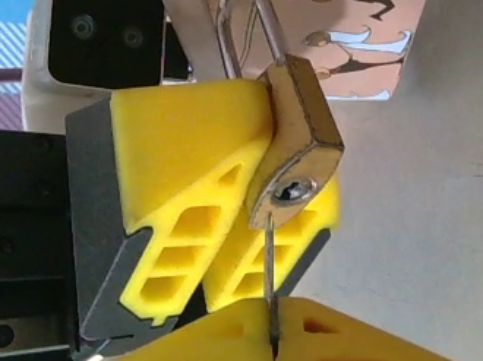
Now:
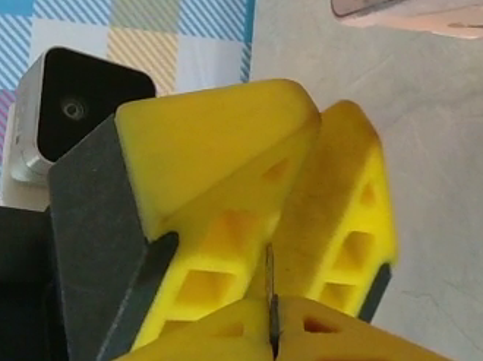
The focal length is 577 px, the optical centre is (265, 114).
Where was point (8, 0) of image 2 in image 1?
[10, 10]
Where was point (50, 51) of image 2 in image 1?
moved
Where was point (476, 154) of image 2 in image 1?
[359, 159]
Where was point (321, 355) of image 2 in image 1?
on the gripper
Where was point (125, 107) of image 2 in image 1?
moved
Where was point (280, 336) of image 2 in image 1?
on the gripper
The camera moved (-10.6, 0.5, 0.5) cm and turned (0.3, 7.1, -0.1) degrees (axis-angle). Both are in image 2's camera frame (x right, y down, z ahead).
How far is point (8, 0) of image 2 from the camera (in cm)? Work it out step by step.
Same point in image 1: (10, 10)
Lens distortion: small
Corrected for the turn = (10, 10) rotated by (-0.3, -7.1, 0.1) degrees = (-80, 6)
Parallax in x = -80 - 8 = -88 px
Pixels from centre = -80 - 265 = -345 px
Depth = (focal length * move right - pixels from centre * move ahead) / parallax = (577 * (-10.6) - (-345) * 0.5) / (-88) = (-6116.2 - (-172.5)) / (-88) = -5943.7 / (-88) = 67.5 cm
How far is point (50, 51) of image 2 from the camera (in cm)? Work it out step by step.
Same point in image 1: it moved, so can't triangulate
Estimated depth ~ 18.2 cm
